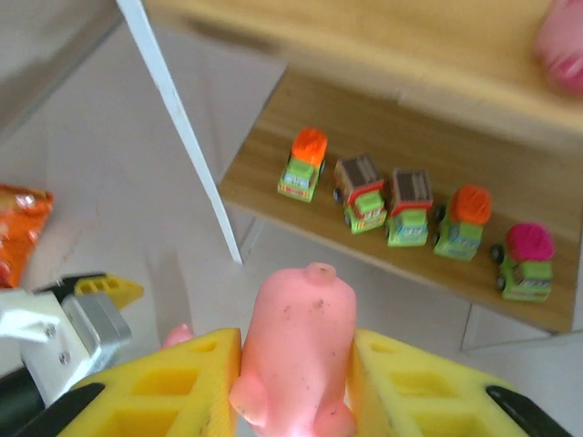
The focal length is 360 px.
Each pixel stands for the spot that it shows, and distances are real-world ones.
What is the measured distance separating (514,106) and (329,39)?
0.226 ft

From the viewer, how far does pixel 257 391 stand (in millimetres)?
79

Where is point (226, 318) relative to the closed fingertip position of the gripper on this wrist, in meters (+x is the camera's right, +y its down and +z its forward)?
(-0.075, 0.082, 0.322)

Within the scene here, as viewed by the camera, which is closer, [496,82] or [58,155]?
[496,82]

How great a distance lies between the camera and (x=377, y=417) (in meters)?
0.061

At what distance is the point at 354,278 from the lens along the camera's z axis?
0.435 m

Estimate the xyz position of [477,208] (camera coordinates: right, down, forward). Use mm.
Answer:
(136, -7, 257)

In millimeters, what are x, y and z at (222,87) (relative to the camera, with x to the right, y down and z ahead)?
(-105, -205, 559)

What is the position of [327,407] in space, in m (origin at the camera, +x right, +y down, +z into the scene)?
(0.008, 0.043, 0.080)

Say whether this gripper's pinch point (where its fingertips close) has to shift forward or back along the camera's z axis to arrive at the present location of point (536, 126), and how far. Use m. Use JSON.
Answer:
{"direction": "forward", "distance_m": 0.026}

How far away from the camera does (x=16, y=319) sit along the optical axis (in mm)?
195

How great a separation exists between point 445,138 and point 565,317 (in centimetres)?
16.8

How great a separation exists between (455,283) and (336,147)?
149mm

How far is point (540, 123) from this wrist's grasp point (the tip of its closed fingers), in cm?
10.9

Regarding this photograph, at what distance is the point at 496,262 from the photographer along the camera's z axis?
27.3 cm

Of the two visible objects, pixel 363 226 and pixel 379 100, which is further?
pixel 379 100

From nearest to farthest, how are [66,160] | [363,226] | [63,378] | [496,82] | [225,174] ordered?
[496,82] < [63,378] < [363,226] < [225,174] < [66,160]

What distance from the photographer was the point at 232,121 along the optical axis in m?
0.532

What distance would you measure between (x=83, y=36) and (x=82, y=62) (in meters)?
0.087

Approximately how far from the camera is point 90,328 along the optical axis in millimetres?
207

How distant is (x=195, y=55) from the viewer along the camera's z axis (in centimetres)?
58.8

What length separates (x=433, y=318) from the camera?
0.416m

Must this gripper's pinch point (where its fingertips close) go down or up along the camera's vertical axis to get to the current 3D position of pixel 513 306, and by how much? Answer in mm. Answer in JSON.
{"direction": "down", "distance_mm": 31}

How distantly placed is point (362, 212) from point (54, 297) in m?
0.210

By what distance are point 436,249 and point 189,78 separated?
0.471m

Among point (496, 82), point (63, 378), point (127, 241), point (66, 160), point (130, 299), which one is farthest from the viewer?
point (66, 160)

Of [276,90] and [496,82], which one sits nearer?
[496,82]
